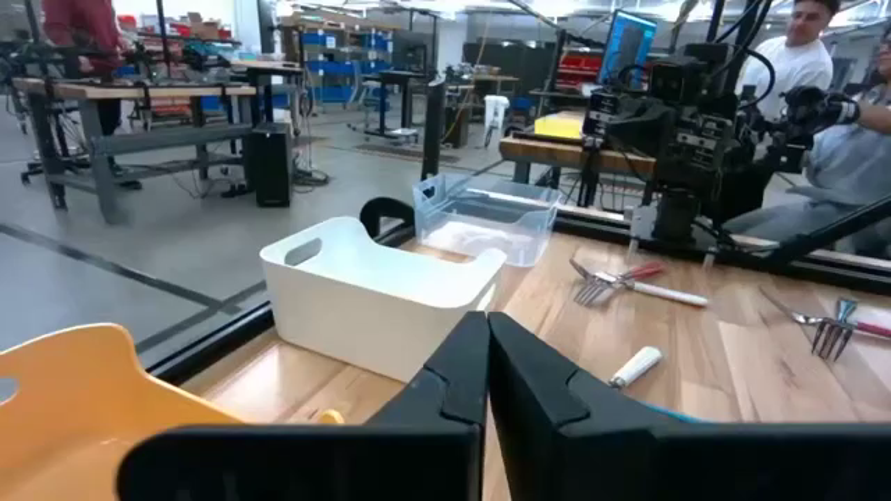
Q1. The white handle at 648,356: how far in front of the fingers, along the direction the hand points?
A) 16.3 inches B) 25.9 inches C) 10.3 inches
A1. C

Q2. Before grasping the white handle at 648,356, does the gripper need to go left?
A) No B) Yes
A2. A

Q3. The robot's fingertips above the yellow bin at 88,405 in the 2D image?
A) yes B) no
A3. A

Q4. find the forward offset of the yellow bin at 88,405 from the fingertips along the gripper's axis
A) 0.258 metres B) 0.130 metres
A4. B

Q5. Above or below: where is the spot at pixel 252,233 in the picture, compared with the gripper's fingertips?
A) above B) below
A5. A

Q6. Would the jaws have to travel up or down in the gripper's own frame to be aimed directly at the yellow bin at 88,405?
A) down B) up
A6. A

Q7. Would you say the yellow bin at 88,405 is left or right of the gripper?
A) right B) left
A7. B

